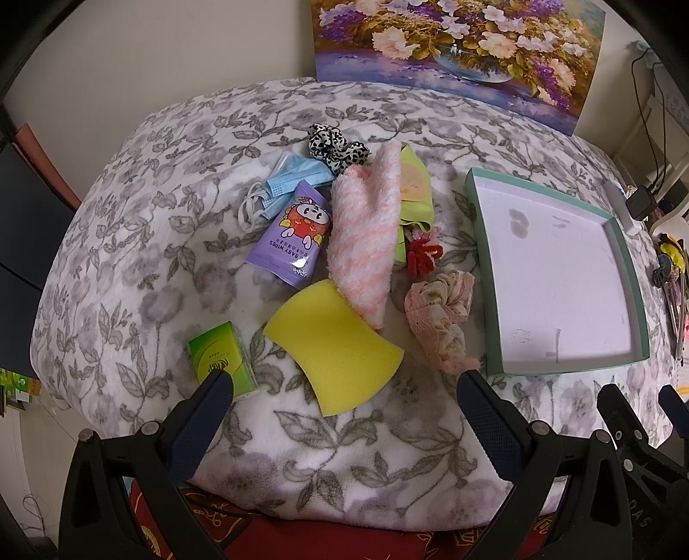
<question>Less than 58 centimeters from the camera: is that where the spot at (270, 260) is?</question>
<answer>Yes.</answer>
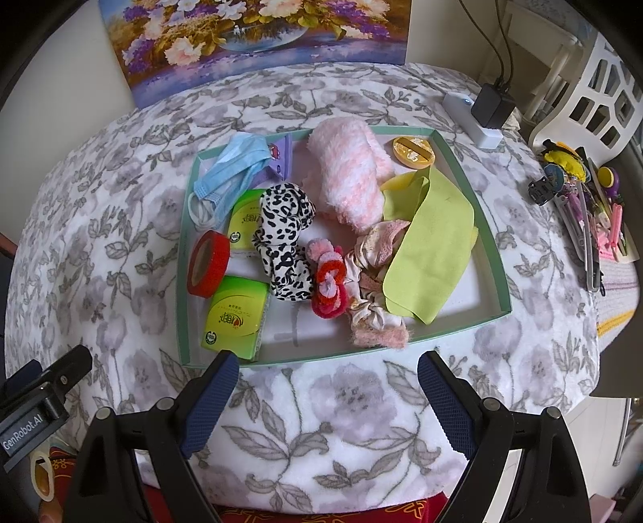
<question>Less than 30 centimeters from the camera: is that where the spot at (501, 381) is?</question>
<answer>Yes.</answer>
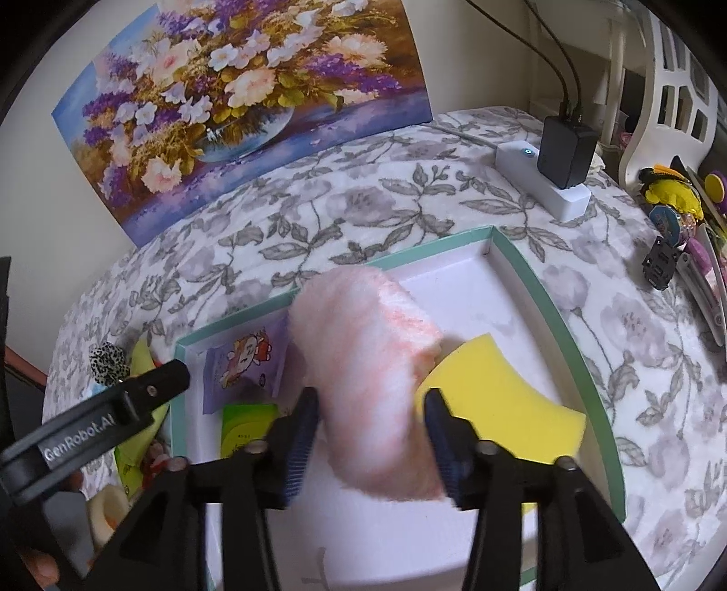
<question>Less than 9.9 centimeters from the camera: is that where the spot at (497, 458) is?</question>
<answer>Yes.</answer>
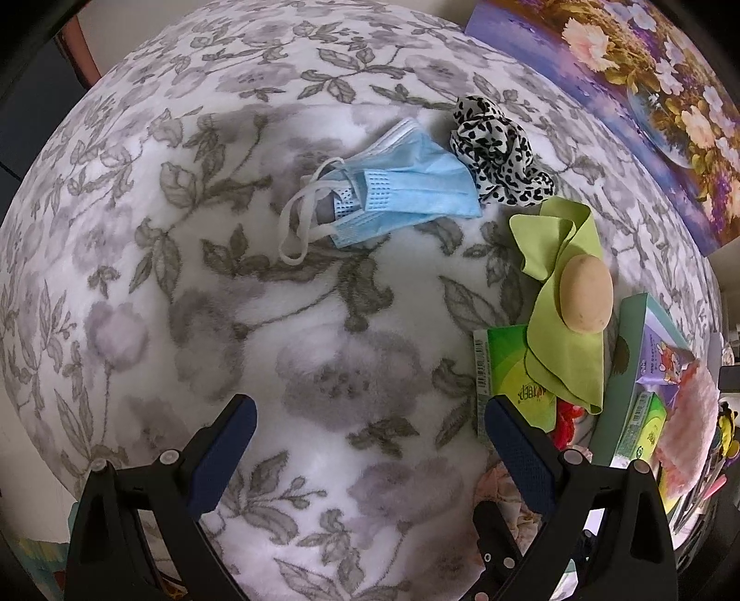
<question>Less than 17 centimeters from the camera: is that where the spot at (534, 405) is?</question>
<answer>Yes.</answer>
